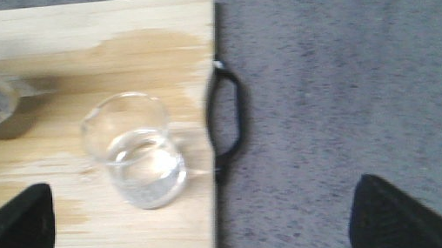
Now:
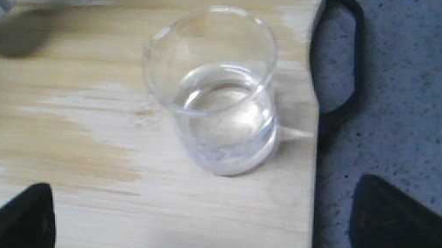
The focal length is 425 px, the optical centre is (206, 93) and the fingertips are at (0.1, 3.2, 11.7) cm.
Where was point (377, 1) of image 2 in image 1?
[251, 72]
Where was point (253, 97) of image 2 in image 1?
[159, 149]
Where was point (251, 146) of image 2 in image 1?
[166, 184]
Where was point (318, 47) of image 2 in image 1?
[214, 109]
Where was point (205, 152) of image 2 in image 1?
[134, 193]
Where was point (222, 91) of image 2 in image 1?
[142, 148]
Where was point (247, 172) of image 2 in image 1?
[166, 204]
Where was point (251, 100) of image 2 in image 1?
[161, 151]
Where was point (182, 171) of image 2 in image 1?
[119, 210]
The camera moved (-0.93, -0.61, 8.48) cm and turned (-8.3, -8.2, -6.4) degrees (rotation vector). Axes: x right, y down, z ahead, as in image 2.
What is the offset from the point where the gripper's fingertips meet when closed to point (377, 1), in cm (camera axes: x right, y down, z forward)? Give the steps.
Same point in image 1: (251, 72)
Lens distortion: small
Without the rotation = (251, 72) rotated by (8.3, 8.2, 6.4) degrees = (321, 17)
Shift in x = 321 - 377 = -56 px
Pixels from centre = 321 - 206 = 115 px
Depth = (focal length * move right - pixels from centre * move ahead) / shift = (425 * (-0.93) - 115 * 8.48) / (-56) = (-395.25 - 975.2) / (-56) = -1370.45 / (-56) = 24.5 cm
Right of the camera ≈ 9.7 cm
Down from the camera ≈ -5.3 cm
From the fingertips = (right, down, depth) - fingertips = (9.7, -5.3, 24.5) - (0.1, 3.2, 11.7) = (9.6, -8.5, 12.8) cm
Between the fingers? no
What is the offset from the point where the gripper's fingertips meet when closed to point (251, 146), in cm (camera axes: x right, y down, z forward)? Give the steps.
Same point in image 1: (166, 184)
Lens distortion: small
Without the rotation = (166, 184) rotated by (8.3, 8.2, 6.4) degrees = (221, 119)
Shift in x = 221 - 251 = -30 px
Pixels from centre = 221 - 206 = 15 px
Depth = (focal length * move right - pixels from centre * move ahead) / shift = (425 * (-0.93) - 15 * 8.48) / (-30) = (-395.25 - 127.2) / (-30) = -522.45 / (-30) = 17.4 cm
Right of the camera = (x - centre x) * depth / focal length = (251 - 206) * 17.4 / 425 = 1.8 cm
Down from the camera = (y - centre y) * depth / focal length = (146 - 93) * 17.4 / 425 = 2.2 cm
From the fingertips = (right, down, depth) - fingertips = (1.8, 2.2, 17.4) - (0.1, 3.2, 11.7) = (1.7, -1.0, 5.7) cm
Between the fingers? no
